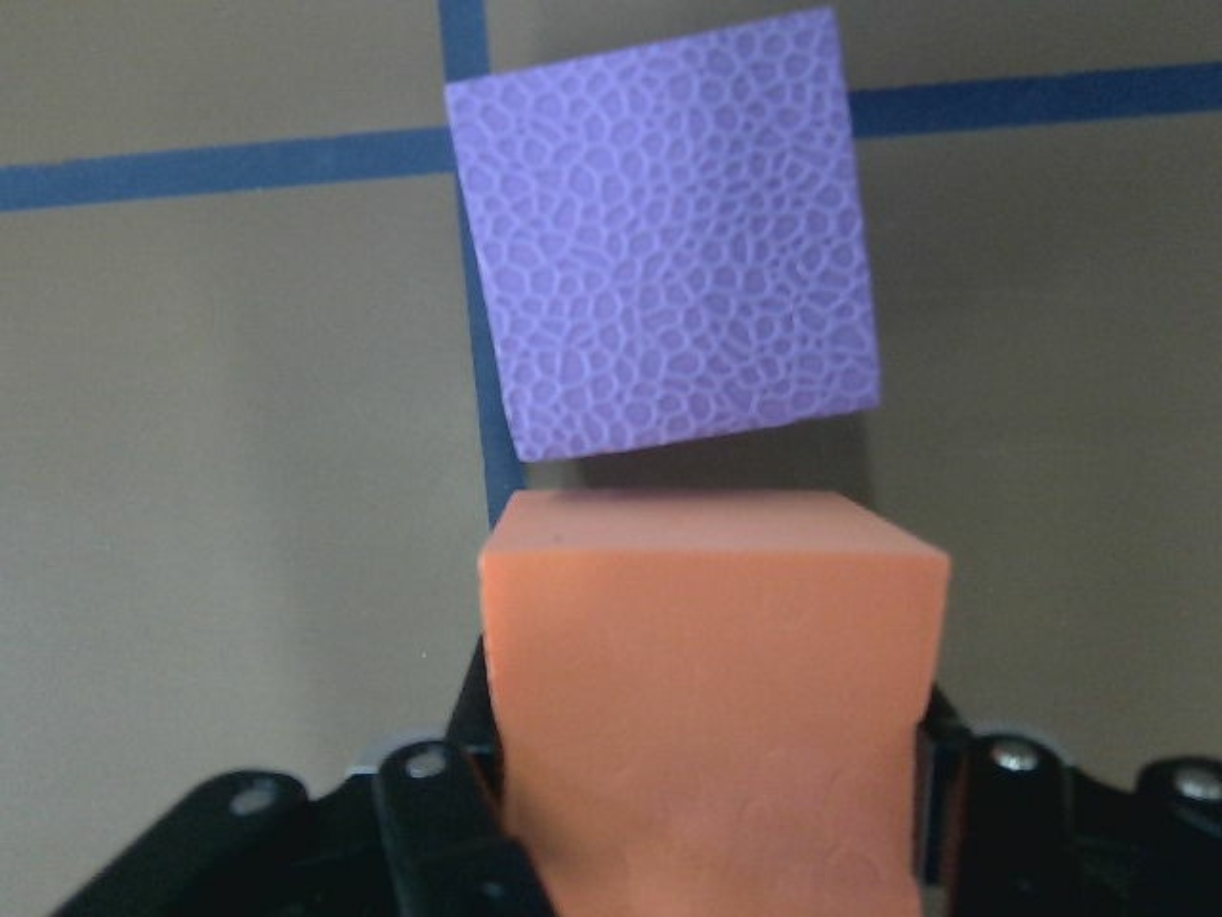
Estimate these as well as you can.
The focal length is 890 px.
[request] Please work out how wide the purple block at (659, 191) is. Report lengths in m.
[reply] 0.054 m
